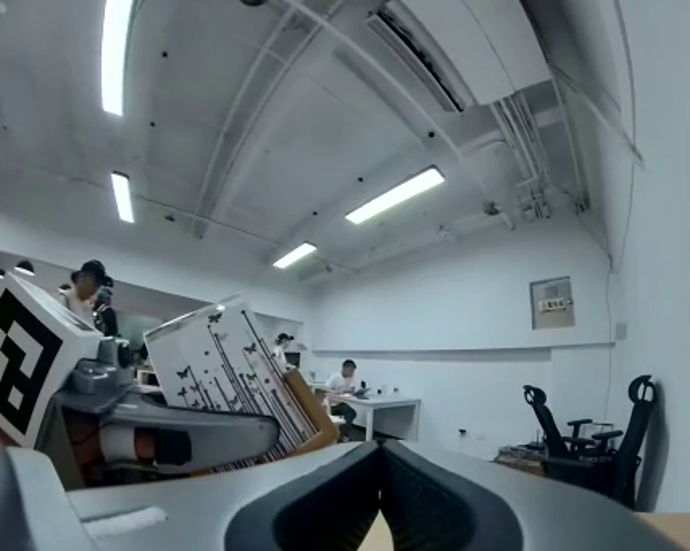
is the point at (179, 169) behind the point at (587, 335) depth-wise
yes
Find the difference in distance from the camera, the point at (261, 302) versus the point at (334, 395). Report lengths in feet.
6.8 feet
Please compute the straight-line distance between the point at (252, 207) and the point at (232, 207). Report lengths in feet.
1.1 feet
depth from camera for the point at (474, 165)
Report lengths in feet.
7.4 feet
